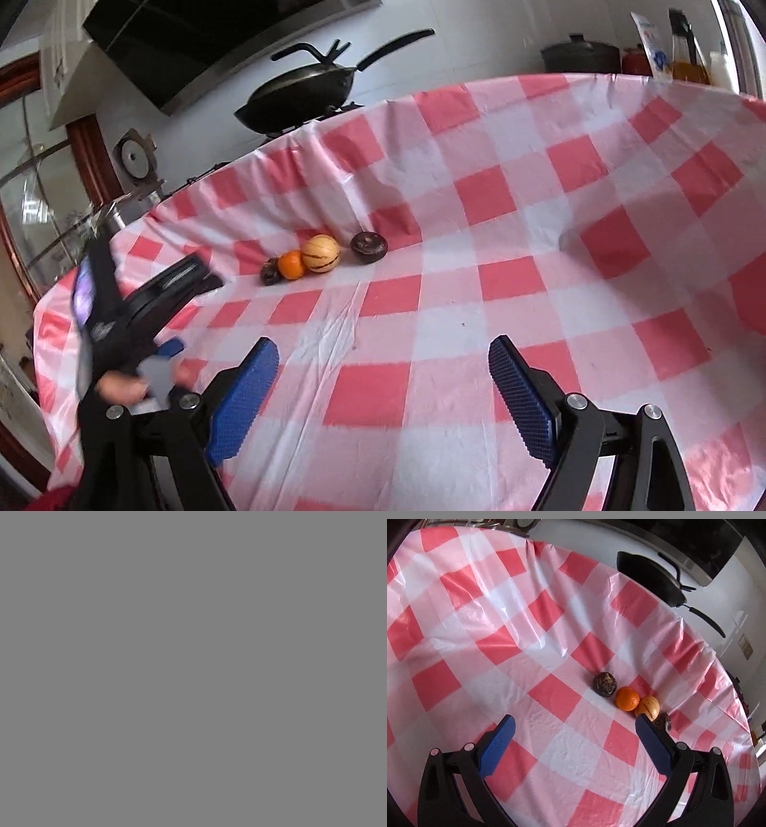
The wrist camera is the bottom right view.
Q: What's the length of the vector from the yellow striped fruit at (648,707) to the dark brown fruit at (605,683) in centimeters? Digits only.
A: 7.8
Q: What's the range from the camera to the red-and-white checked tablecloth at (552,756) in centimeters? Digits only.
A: 12.7
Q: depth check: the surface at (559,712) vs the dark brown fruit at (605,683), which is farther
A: dark brown fruit at (605,683)
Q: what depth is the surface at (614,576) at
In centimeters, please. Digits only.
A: 17.8
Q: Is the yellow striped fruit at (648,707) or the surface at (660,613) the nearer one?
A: surface at (660,613)
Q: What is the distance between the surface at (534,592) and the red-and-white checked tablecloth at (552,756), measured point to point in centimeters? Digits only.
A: 24.2
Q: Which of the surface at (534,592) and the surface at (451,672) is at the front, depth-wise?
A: surface at (451,672)
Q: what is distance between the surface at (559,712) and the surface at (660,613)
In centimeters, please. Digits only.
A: 19.7
